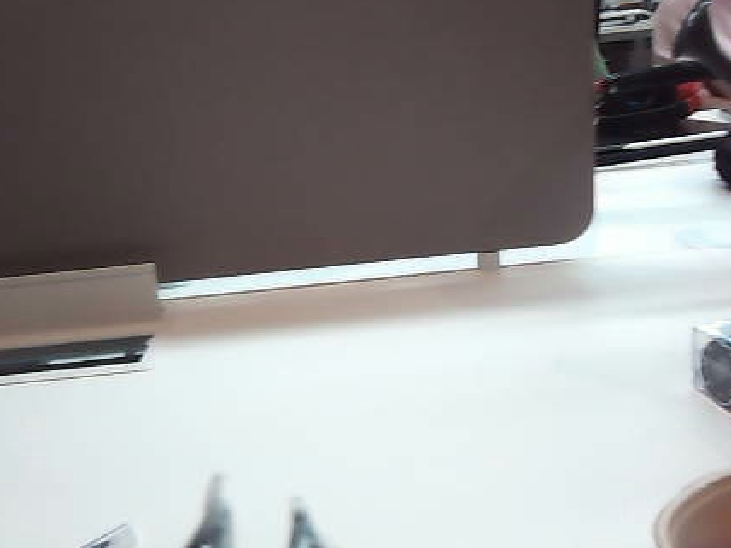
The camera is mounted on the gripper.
Operator: I want to know how far the point at column 615, row 147 is from the camera.
[A] 257 cm
[B] 117 cm
Robot: [B]
Operator: Determine whether the point at column 330, row 144 is positioned farther from the camera than the point at column 292, row 374.
[A] No
[B] Yes
Robot: [B]
Operator: Estimate the true distance between the point at column 361, row 297 and the point at column 200, row 111.
[A] 23 cm
[B] 16 cm
Robot: [A]
